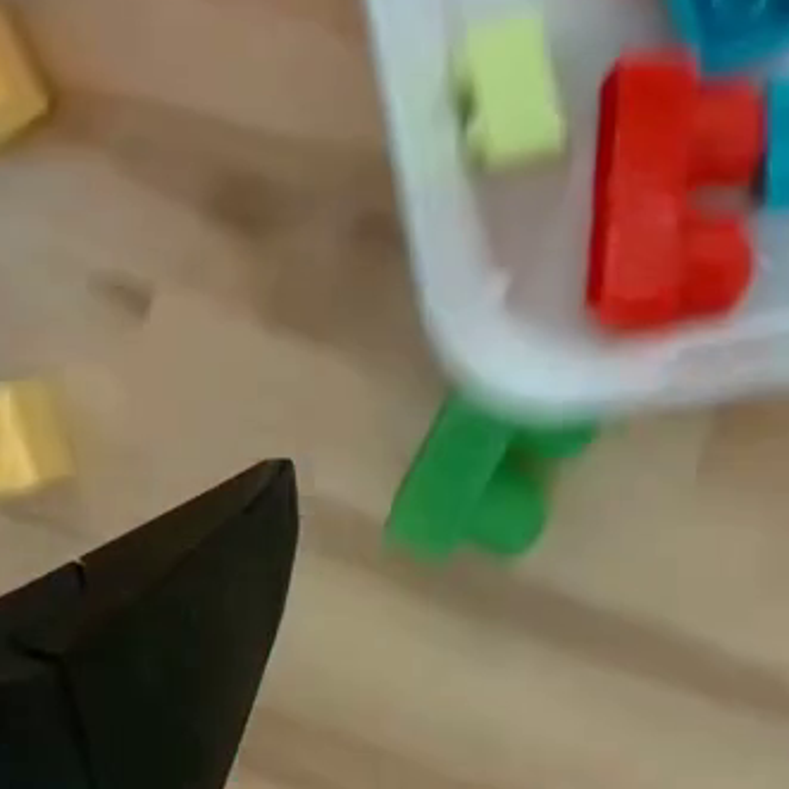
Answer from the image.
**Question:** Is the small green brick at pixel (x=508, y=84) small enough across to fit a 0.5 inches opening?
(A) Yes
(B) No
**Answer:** B

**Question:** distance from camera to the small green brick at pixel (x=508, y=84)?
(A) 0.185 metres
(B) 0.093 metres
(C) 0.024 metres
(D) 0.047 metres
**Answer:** A

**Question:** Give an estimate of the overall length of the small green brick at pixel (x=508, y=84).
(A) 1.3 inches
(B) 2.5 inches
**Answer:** A

